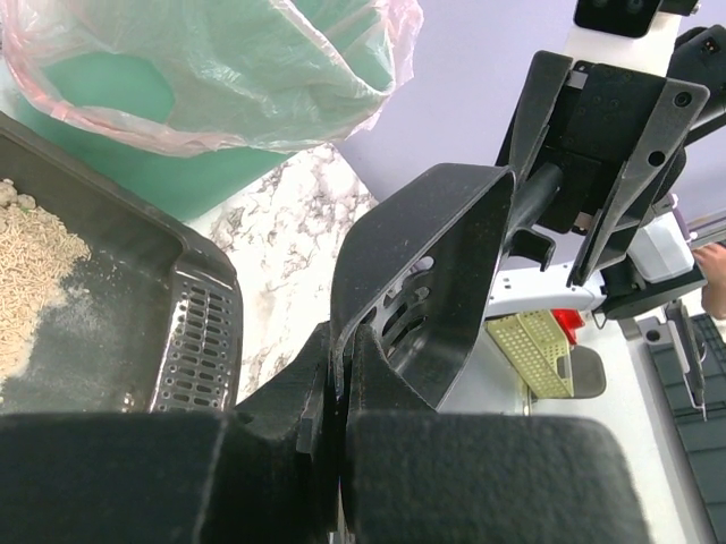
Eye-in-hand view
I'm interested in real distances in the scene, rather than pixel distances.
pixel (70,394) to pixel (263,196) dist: 34.0 cm
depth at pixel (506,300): 57.9 cm
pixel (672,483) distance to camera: 193.1 cm
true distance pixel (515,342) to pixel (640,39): 84.6 cm
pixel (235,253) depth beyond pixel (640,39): 26.7 cm
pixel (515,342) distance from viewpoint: 102.3 cm
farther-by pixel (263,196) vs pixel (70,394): 26.6 cm
